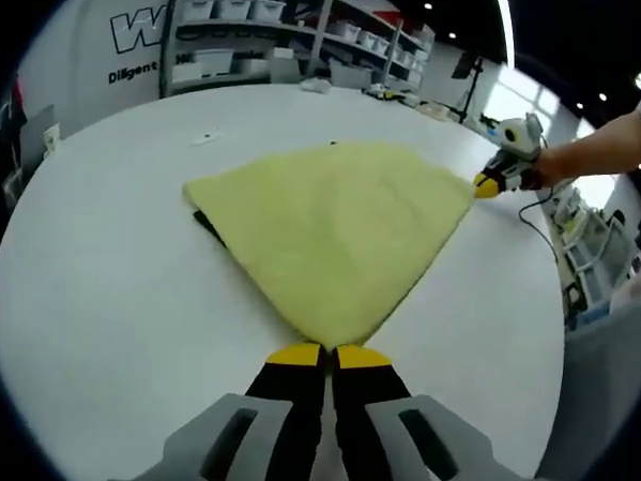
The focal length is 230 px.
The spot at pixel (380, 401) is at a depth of 6 centimetres.
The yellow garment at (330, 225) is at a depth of 19 centimetres.
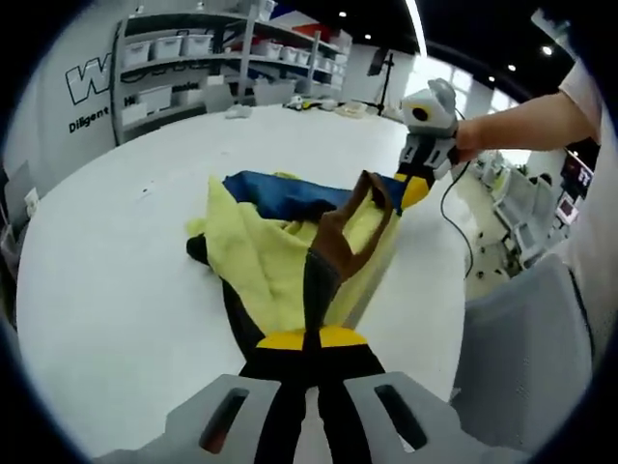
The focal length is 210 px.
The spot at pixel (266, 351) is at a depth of 8 centimetres.
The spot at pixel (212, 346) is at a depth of 15 centimetres.
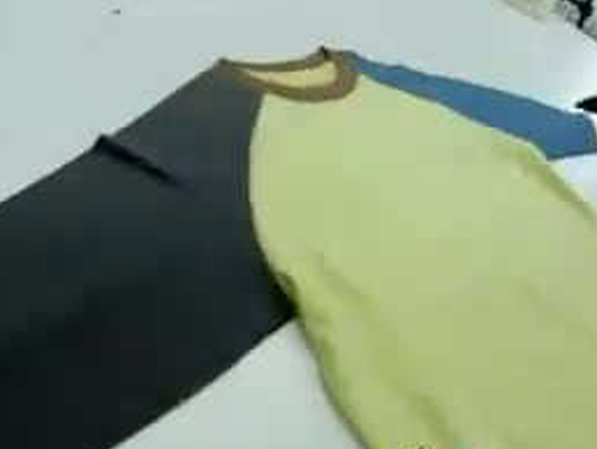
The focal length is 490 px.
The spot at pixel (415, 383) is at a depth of 22 centimetres.
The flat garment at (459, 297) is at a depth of 27 centimetres.
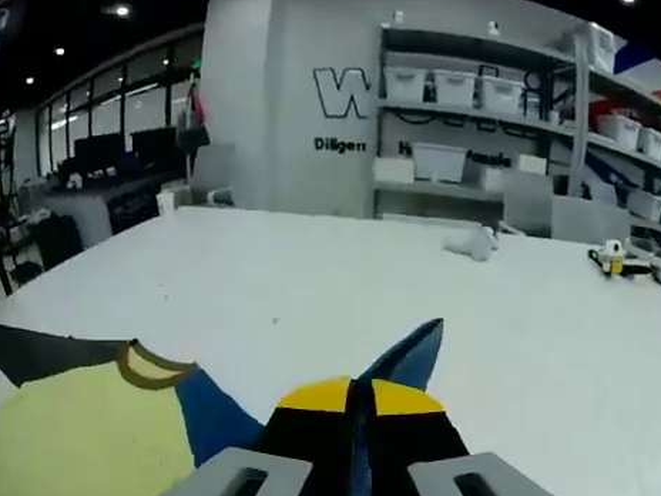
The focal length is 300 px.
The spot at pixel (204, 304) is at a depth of 50 centimetres.
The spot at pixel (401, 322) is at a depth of 46 centimetres.
